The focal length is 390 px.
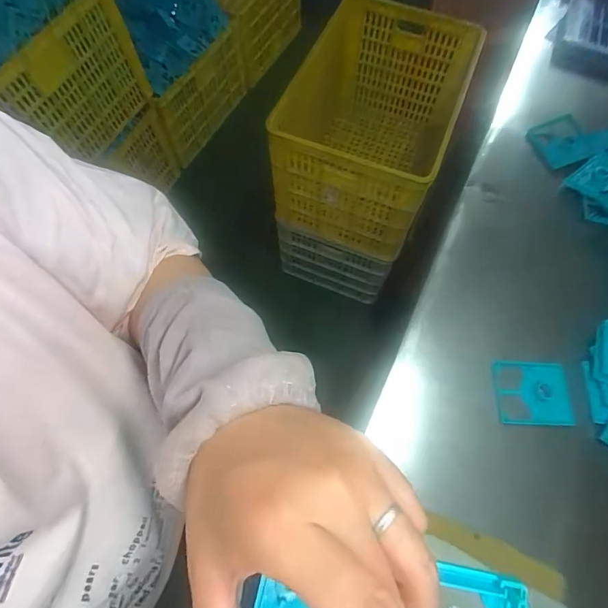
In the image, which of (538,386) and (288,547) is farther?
(538,386)

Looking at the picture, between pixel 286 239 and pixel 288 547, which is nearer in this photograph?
pixel 288 547

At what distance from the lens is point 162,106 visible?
1.609 metres

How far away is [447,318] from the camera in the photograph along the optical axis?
69.7 cm

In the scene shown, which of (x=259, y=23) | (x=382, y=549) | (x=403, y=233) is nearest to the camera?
(x=382, y=549)

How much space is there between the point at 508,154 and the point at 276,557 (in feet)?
3.225

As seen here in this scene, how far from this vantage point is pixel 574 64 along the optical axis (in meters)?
1.015

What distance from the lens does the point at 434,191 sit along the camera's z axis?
113.7cm

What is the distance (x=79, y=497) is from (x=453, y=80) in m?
1.541

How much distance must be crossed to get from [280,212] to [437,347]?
0.772 m

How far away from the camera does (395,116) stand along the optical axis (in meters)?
1.559

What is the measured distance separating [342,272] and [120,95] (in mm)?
996

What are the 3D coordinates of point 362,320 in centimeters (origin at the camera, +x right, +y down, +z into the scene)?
(24.6, 6.5, 160.7)

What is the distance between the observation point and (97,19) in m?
1.159

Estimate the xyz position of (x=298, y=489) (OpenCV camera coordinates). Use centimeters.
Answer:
(-0.2, 7.0, 15.0)

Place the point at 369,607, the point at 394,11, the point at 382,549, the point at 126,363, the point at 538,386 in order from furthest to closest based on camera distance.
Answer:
the point at 394,11 > the point at 538,386 > the point at 126,363 > the point at 382,549 > the point at 369,607

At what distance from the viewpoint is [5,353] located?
0.212 m

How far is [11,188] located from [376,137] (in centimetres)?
145.9

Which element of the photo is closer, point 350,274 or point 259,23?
point 350,274

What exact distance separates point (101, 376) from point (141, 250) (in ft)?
0.308

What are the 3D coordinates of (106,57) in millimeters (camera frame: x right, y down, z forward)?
(-626, -786, 1221)

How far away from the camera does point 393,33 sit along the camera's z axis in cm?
126.5

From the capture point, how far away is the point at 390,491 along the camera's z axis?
0.170 m
